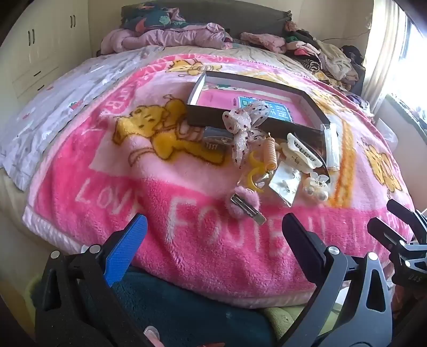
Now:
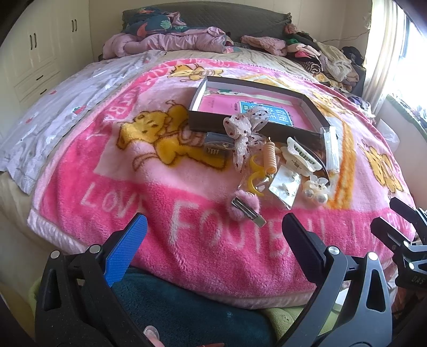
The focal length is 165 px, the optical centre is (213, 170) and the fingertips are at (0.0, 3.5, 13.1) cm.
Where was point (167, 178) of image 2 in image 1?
[164, 173]
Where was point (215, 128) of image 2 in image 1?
[214, 123]
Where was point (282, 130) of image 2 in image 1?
[282, 126]
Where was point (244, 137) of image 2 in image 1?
[244, 131]
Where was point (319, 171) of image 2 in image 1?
[319, 168]
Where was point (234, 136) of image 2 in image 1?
[234, 130]
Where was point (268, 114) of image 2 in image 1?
[268, 109]
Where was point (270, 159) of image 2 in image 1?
[270, 155]
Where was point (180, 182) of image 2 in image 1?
[178, 178]
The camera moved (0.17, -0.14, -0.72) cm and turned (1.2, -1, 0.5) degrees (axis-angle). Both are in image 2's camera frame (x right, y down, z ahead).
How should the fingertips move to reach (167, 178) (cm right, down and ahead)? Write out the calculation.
Match in image 1: (164, 173)
Lens distortion: small
Without the rotation = (164, 173) rotated by (-1.2, 1, -0.5) degrees = (167, 177)
Disparity in y = 177 - 178 = -1 px, too small to triangulate
Depth by eye ~ 20.7 cm
Right of the camera = (x - centre x) * depth / focal length = (167 - 213) * 20.7 / 165 = -5.8 cm
Down from the camera = (y - centre y) * depth / focal length = (178 - 170) * 20.7 / 165 = 1.0 cm
From the fingertips = (right, down, depth) - fingertips = (-5.8, 1.0, 20.7) - (0.0, 3.5, 13.1) = (-5.8, -2.5, 7.6) cm
Between the fingers? no
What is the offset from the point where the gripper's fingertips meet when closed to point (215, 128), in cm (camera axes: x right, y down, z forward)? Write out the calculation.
Match in image 1: (214, 123)
Lens distortion: small
Without the rotation = (214, 123) rotated by (-1.2, 1, -0.5) degrees = (216, 127)
Disparity in x = 216 - 215 = 1 px, too small to triangulate
Depth by eye ~ 28.2 cm
Right of the camera ~ 0.5 cm
Down from the camera ~ -7.3 cm
From the fingertips = (right, down, depth) - fingertips = (0.5, -7.3, 28.2) - (0.0, 3.5, 13.1) = (0.5, -10.8, 15.1) cm
Between the fingers? no
